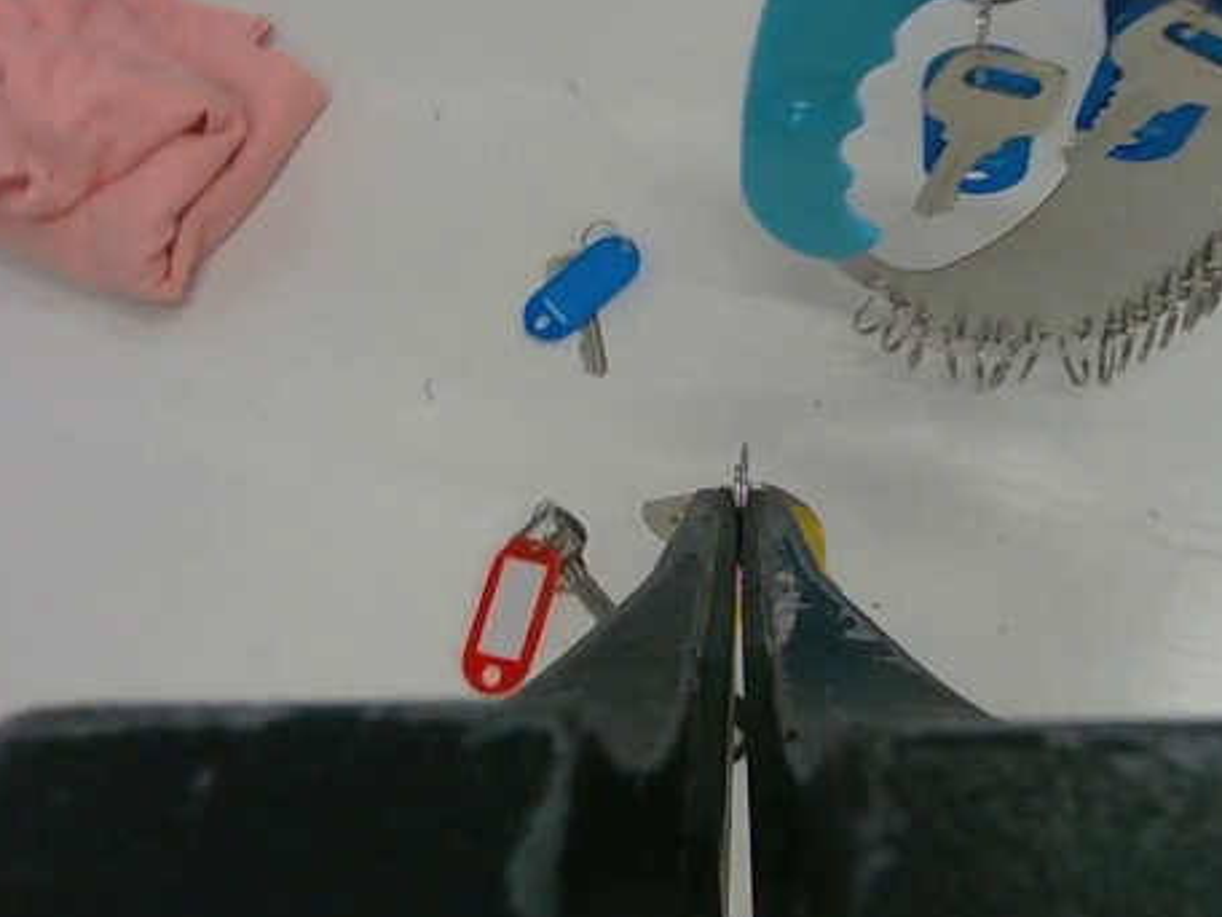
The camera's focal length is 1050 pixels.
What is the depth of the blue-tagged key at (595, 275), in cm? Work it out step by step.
Actual span ≈ 4.7 cm
Endpoints: (532, 334), (631, 242)
Apparent span = √((631 − 532)² + (334 − 242)²) = 135 px
Distance from the camera = focal length × actual span ÷ apparent span = 1050 × 4.7 ÷ 135 = 36.6 cm
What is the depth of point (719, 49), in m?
0.416
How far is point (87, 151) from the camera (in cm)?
38.0
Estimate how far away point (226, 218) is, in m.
0.403
